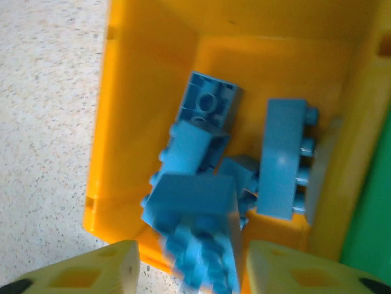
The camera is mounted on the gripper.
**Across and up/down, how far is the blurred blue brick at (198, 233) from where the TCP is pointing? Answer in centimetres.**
right: 0.2 cm, up: 1.1 cm

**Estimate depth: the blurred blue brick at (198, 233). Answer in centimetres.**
~8.6 cm

